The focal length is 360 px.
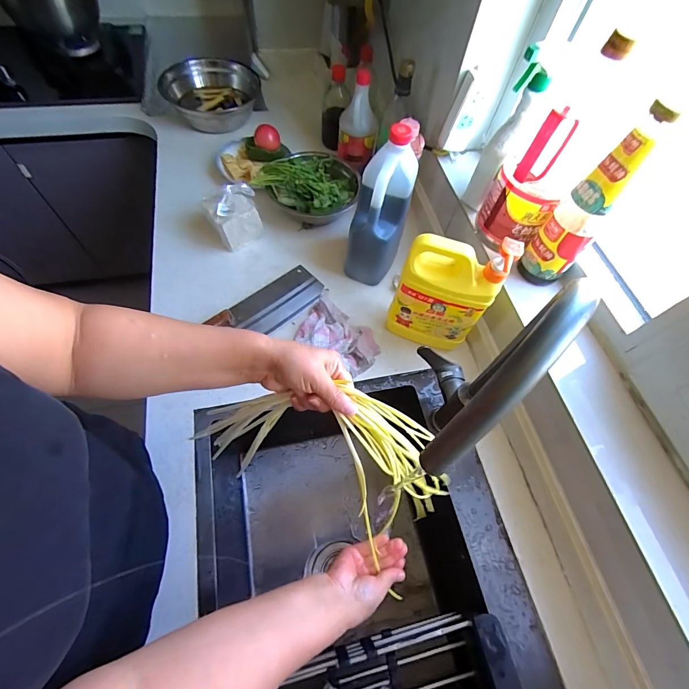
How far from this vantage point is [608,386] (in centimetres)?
51.9

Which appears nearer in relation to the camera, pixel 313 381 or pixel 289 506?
pixel 313 381

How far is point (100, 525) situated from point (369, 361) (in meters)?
0.45

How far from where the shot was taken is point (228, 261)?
2.444ft

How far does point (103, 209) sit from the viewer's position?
130.2cm

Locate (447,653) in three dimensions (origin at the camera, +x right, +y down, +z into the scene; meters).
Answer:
(0.156, 0.465, 0.537)

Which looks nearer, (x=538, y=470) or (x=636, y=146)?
(x=636, y=146)

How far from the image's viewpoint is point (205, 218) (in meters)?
0.77

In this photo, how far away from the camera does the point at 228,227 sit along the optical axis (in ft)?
2.31

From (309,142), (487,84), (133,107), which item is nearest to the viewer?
(487,84)

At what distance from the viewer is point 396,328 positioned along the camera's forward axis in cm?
66.9

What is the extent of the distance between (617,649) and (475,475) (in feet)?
0.86

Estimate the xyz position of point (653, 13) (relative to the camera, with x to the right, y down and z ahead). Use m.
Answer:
(0.485, -0.519, 0.560)

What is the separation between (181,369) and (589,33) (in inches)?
31.63

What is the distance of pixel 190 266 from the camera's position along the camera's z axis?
29.31 inches

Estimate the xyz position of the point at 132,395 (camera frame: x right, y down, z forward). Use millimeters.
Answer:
(-223, 54, 376)

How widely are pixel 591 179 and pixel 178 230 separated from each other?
771mm

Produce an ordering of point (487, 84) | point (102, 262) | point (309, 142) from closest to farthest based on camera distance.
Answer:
point (487, 84)
point (309, 142)
point (102, 262)

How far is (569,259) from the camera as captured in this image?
522 millimetres

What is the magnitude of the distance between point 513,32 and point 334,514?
36.66 inches

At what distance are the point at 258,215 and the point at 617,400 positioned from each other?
2.297 ft

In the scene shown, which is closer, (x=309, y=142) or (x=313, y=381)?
(x=313, y=381)

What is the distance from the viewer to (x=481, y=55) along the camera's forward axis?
61.8cm
